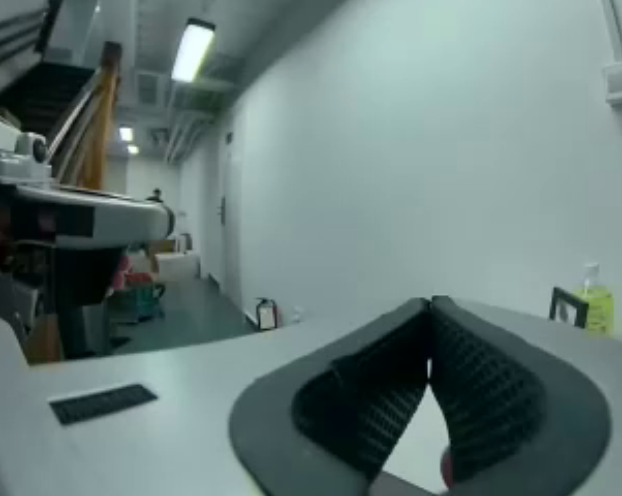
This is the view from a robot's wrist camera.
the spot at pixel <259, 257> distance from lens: 274 centimetres.
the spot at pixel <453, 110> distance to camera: 85 centimetres.
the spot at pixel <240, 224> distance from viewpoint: 323 centimetres.
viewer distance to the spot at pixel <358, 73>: 130 centimetres.
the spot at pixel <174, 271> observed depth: 555 centimetres.
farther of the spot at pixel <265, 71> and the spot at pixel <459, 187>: The spot at pixel <265, 71>.
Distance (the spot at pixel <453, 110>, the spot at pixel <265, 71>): 220 centimetres.
